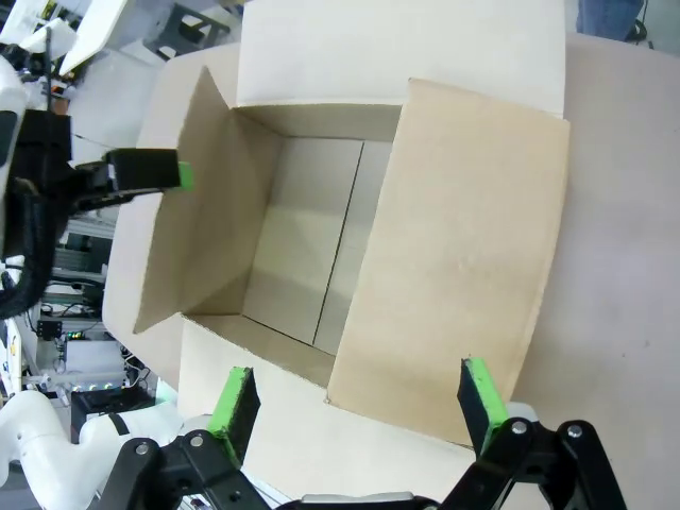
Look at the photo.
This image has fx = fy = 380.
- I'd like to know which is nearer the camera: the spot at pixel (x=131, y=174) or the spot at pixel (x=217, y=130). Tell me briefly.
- Pretty sure it's the spot at pixel (x=131, y=174).
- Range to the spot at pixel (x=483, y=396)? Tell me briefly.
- The camera is 11.3 cm from the spot at pixel (x=483, y=396).
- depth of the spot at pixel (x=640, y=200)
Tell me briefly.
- Depth: 27.6 cm.
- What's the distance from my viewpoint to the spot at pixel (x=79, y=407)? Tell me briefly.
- Looks like 158.3 cm.
